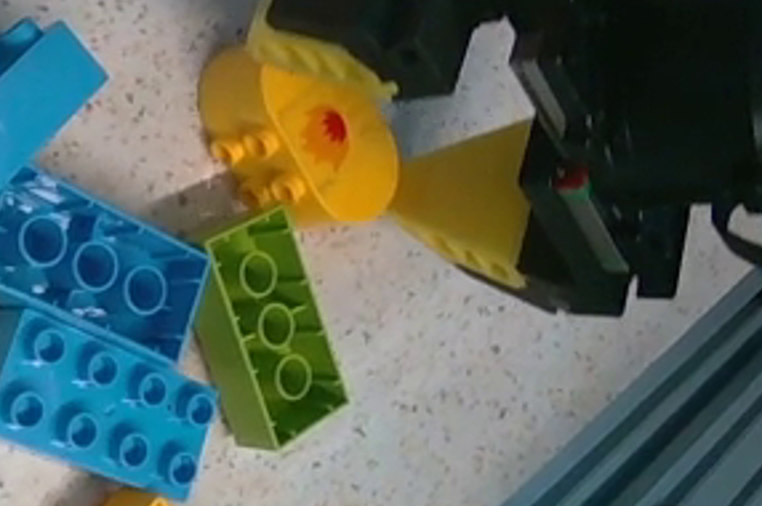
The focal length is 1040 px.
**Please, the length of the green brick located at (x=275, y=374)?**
0.063 m

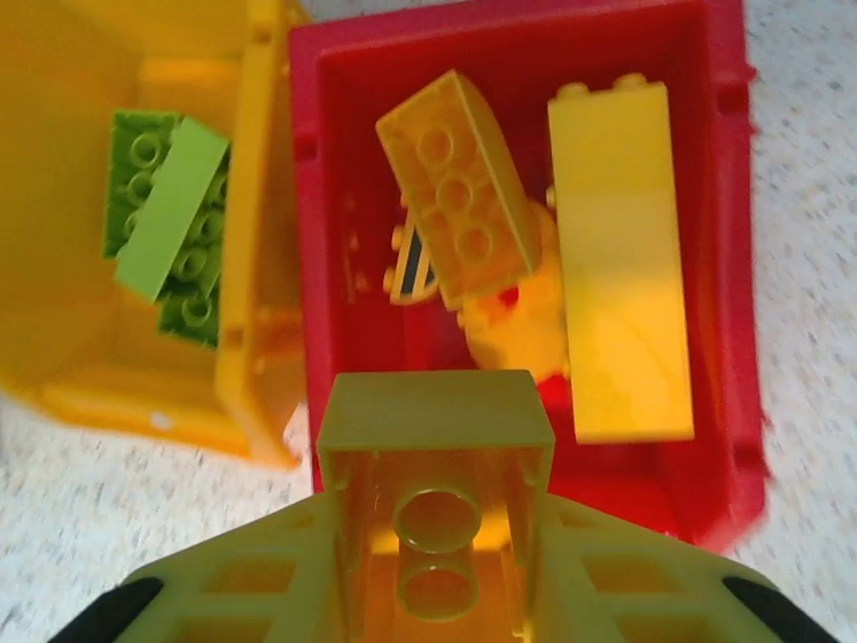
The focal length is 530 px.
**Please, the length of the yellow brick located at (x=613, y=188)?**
0.097 m

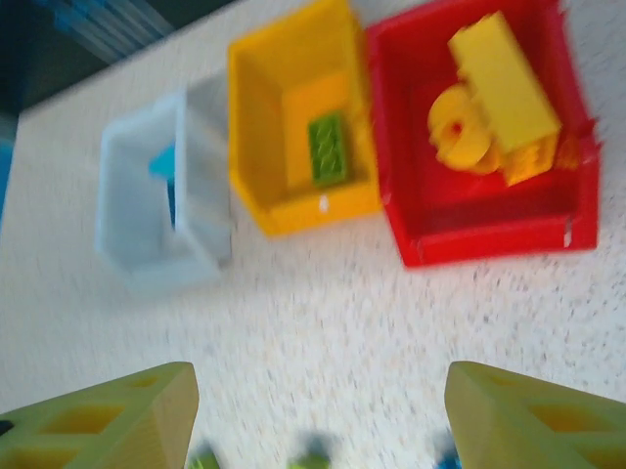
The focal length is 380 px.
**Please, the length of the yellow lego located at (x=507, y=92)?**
0.111 m

